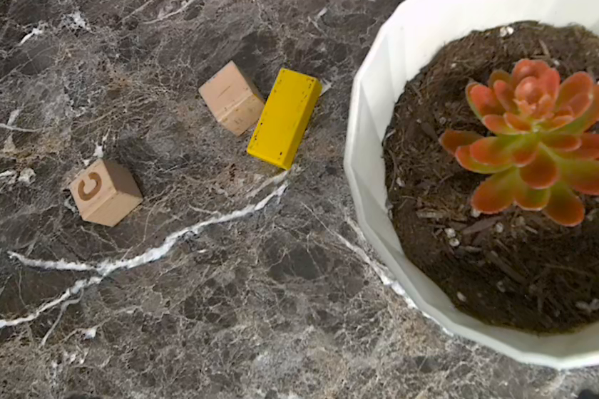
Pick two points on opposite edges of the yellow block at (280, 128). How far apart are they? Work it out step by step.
True size ~ 5.9 cm
Endpoints: (267, 162), (302, 74)
Apparent size = sqrt((302 - 267)**2 + (162 - 74)**2) = 95 px
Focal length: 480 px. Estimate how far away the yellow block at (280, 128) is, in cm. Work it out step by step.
Depth = focal length * true size / apparent size = 480 * 5.9 / 95 = 29.8 cm
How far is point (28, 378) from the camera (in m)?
0.328
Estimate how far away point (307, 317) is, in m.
0.287
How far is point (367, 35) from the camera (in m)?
0.329
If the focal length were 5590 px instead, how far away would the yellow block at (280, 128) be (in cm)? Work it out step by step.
Depth = focal length * true size / apparent size = 5590 * 5.9 / 95 = 347.2 cm
